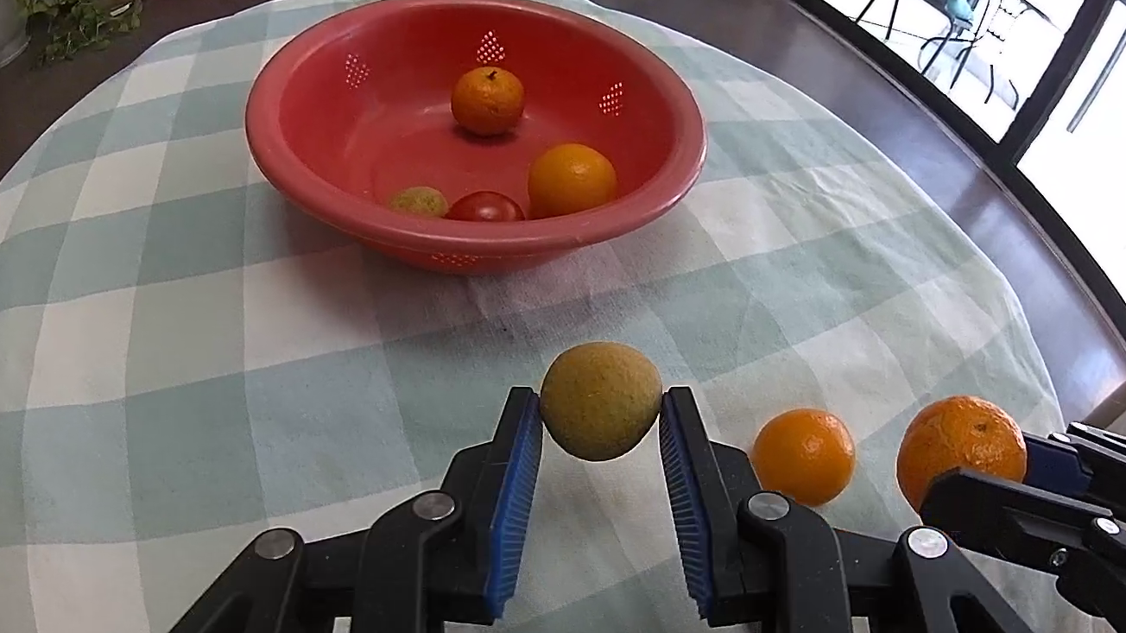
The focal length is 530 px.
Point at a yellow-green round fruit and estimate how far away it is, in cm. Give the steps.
Pixel: (598, 395)
Opposite edges: (540, 401), (660, 401)
Size in pixels = 660 - 540 = 120 px
Actual size ~ 2.7 cm
Depth = focal length * actual size / size in pixels = 530 * 2.7 / 120 = 11.9 cm
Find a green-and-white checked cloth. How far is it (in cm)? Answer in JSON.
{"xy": [162, 364], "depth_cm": 14.7}
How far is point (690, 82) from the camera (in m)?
0.373
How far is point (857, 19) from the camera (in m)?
2.294
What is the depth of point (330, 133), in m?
0.224
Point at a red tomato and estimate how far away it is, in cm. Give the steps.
Pixel: (483, 205)
Opposite edges: (451, 206), (520, 206)
Size in pixels = 520 - 451 = 69 px
Actual size ~ 2.7 cm
Depth = focal length * actual size / size in pixels = 530 * 2.7 / 69 = 20.7 cm
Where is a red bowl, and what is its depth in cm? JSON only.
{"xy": [349, 115], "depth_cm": 23.9}
